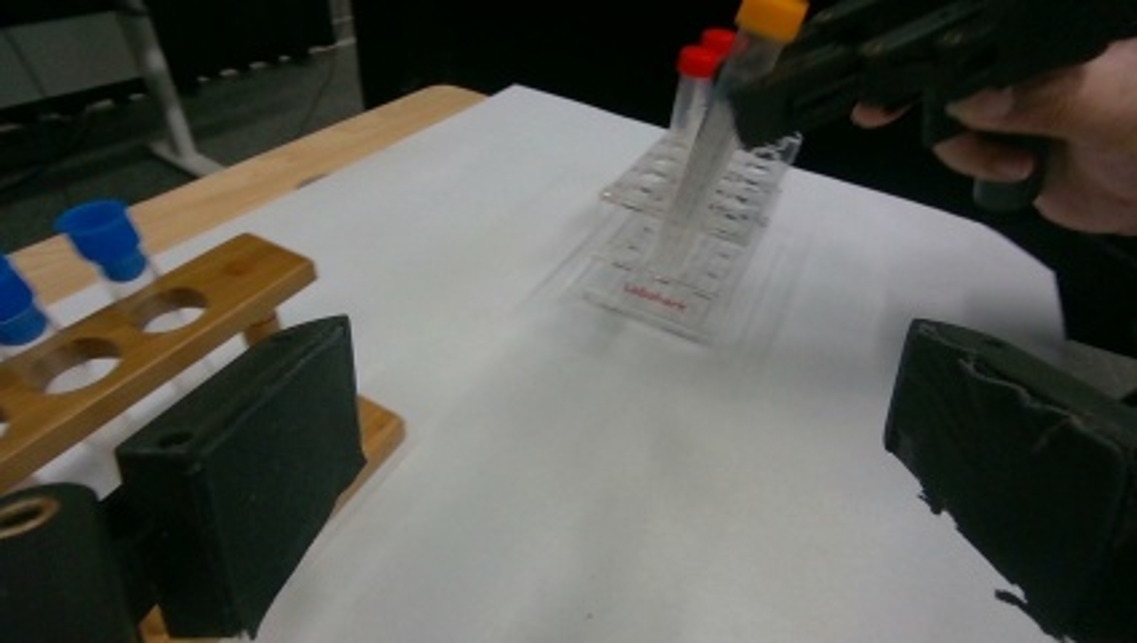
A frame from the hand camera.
1. depth from camera for the blue cap near x=97, y=223
Answer in cm. Round it. Tell me briefly.
Somewhere near 16 cm.
